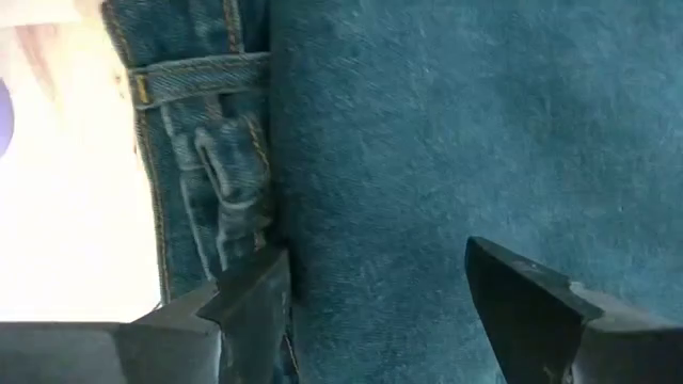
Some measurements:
In this image, how far are the gripper's fingertips from the pale blue-grey garment at (477, 115)? Use a full sentence.
Answer: Measured from the fingertips, the pale blue-grey garment at (477, 115) is 0.055 meters away.
